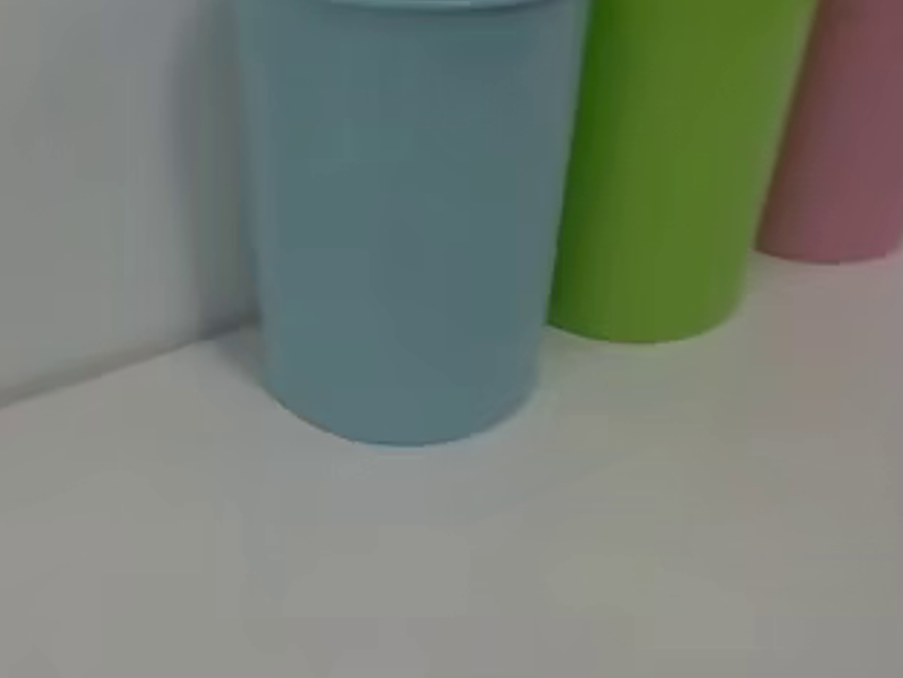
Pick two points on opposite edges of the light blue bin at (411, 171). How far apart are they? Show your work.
Physical span ≈ 14.9 cm
Opposite edges: (243, 173), (564, 173)
Span in the image = 564 − 243 = 321 px
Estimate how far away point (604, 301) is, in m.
0.633
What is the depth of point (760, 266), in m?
0.737
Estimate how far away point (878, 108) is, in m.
0.669
